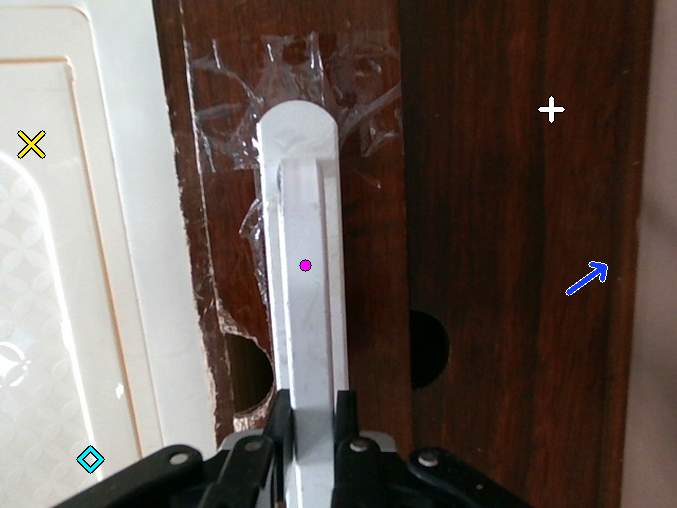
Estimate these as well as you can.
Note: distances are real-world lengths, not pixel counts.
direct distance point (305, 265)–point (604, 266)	152 mm
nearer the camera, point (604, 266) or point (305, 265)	Point (305, 265)
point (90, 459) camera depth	209 mm
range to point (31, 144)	175 mm
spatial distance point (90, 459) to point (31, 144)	156 mm
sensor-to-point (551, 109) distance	181 mm
